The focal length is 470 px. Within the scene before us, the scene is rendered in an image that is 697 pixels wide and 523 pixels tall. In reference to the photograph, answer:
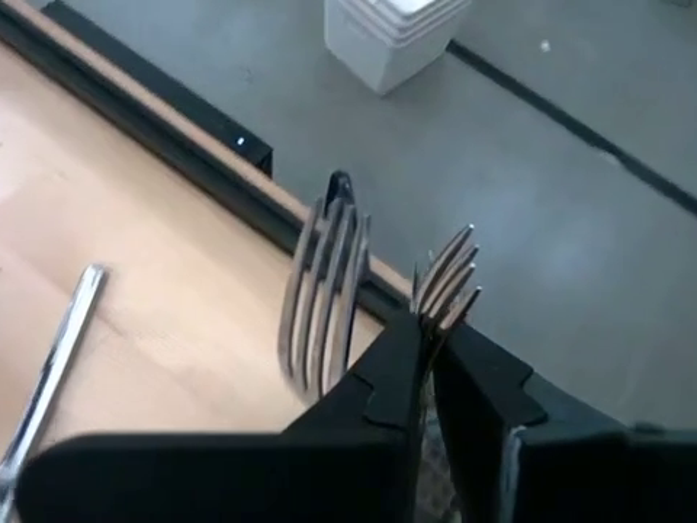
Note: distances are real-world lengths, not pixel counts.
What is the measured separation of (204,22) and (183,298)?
1.500 metres

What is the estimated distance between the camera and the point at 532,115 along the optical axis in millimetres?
1567

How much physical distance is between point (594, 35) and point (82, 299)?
207.8 cm

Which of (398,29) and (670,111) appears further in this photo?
(670,111)

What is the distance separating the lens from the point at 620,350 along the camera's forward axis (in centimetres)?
126.9

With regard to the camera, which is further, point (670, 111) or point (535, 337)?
point (670, 111)

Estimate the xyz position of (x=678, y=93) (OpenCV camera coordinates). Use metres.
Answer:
(1.266, -0.643, 1.717)

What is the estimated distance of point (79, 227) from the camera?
0.997 ft

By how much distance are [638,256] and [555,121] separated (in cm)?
52.9

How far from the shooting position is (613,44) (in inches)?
69.97

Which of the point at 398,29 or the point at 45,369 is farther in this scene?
the point at 398,29

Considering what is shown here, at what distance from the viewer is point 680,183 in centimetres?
154.0

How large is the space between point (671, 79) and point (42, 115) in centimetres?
212.6

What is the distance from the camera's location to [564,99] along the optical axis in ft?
5.301

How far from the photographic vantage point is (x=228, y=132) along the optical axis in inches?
30.72

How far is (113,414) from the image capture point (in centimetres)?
26.6

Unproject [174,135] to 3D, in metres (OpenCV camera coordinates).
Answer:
(-0.114, -0.083, 0.320)

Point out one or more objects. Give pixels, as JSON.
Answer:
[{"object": "fork", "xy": [446, 276]}]
